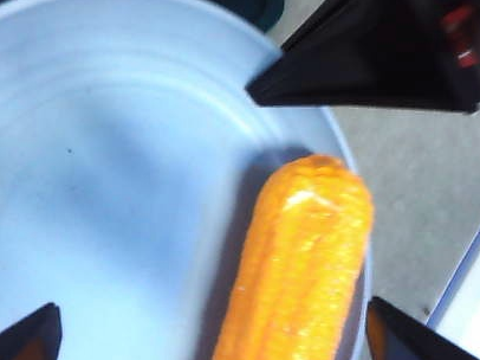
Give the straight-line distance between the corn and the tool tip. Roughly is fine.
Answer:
10 cm
